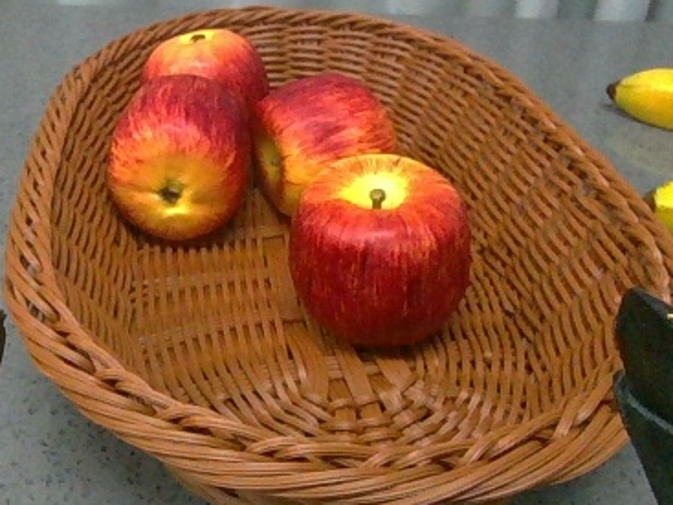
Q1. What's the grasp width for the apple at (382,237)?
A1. 6.4 cm

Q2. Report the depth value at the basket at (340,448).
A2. 17.9 cm

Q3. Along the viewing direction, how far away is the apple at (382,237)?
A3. 24.5 cm

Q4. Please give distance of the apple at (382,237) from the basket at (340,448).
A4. 8.3 cm

